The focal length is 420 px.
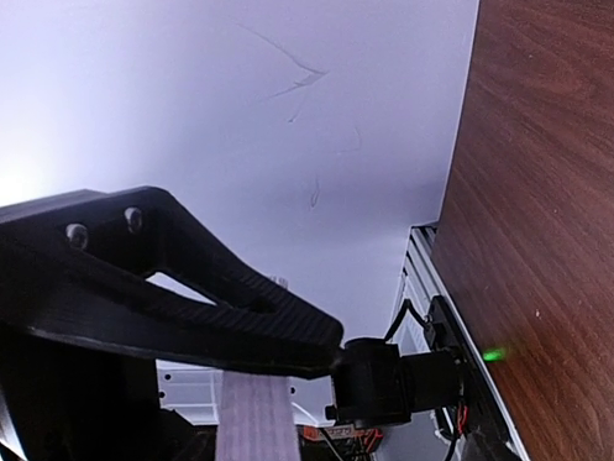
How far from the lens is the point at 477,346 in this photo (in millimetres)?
386

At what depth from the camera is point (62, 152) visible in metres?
0.454

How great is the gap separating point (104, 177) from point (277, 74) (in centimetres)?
24.7

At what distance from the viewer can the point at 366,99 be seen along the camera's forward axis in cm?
45.3

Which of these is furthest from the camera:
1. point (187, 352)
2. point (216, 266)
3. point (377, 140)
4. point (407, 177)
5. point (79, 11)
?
point (407, 177)

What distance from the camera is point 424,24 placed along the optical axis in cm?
39.6

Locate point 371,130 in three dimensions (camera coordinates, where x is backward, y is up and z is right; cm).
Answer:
(-47.8, 11.7, 7.4)

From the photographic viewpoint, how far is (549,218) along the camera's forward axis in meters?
0.271

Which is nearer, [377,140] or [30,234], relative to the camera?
[30,234]

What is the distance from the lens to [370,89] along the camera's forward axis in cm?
44.6

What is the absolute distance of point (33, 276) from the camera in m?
0.073

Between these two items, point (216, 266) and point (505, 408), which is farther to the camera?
point (505, 408)

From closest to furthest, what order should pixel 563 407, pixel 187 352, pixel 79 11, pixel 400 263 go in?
1. pixel 187 352
2. pixel 563 407
3. pixel 79 11
4. pixel 400 263

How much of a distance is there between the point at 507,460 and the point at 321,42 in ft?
1.384

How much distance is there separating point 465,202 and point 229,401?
38.7cm

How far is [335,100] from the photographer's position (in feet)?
1.485

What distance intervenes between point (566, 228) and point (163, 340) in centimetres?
27.2

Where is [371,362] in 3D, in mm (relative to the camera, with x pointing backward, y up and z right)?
(-371, -122, 58)

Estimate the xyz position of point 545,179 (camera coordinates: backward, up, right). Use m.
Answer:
(-0.273, 0.038, 0.175)

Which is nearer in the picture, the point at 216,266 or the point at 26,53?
the point at 216,266

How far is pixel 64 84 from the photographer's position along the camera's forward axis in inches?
16.00

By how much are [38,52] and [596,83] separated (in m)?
0.525

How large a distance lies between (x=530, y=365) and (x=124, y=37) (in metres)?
0.499
